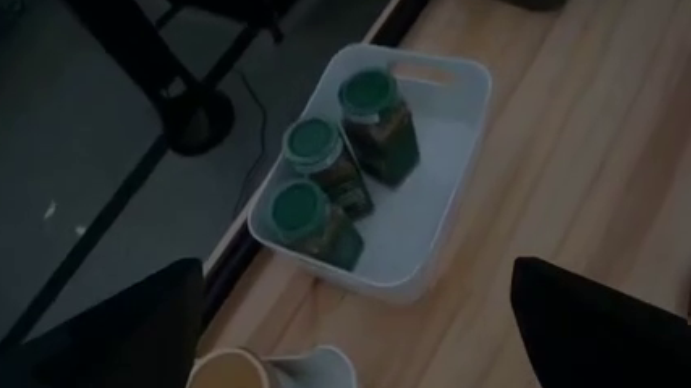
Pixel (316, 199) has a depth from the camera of 14.1 inches.
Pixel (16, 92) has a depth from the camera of 80.4 inches.
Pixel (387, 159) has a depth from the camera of 16.8 inches.
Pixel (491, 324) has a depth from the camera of 15.7 inches.
